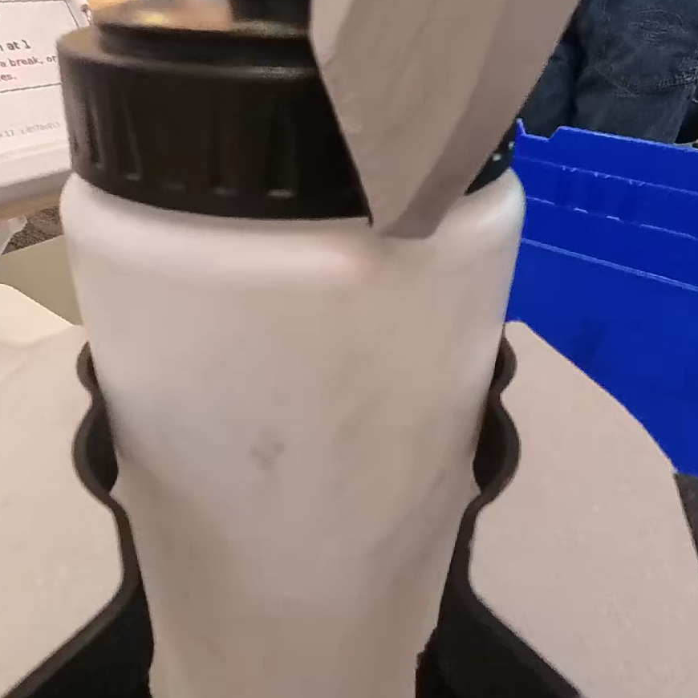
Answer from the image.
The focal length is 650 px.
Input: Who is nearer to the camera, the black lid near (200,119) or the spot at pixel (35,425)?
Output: The nearer one is the black lid near (200,119).
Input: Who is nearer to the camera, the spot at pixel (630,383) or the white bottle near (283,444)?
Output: The nearer one is the white bottle near (283,444).
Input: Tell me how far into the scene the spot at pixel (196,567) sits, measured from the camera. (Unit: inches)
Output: That's 4.1 inches.
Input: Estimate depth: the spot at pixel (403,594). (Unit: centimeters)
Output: It's 11.4 centimeters away.
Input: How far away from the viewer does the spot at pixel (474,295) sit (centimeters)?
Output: Approximately 8.9 centimeters.
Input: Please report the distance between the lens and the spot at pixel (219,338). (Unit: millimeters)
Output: It's about 80 millimeters away.
